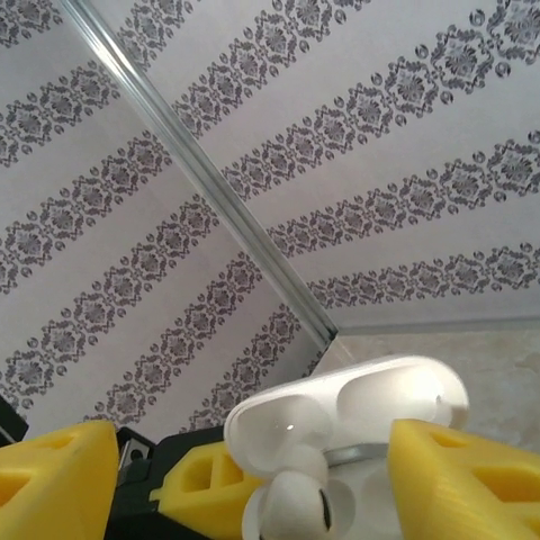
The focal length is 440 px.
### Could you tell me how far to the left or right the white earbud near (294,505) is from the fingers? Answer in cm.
right 0.9 cm

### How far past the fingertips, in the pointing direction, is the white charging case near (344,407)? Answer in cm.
1.3 cm

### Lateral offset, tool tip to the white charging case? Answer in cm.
right 2.2 cm

